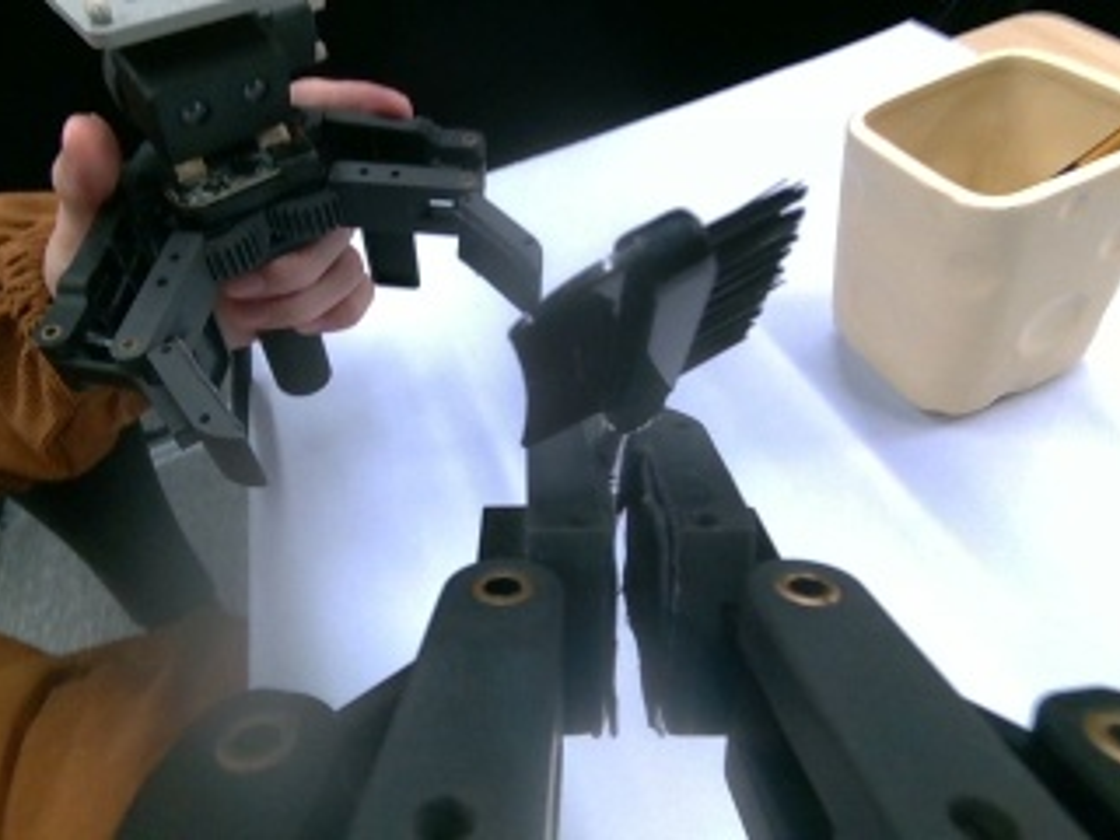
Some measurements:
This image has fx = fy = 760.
The cream square cup located at (988, 239) is how far from the black brush located at (659, 306)?

218 mm.

For a 80 mm opening, is the cream square cup narrow enough?

No.

What distance is the cream square cup from the camera at?

242 mm.

I'd like the distance from the camera to the black brush.

74 mm.

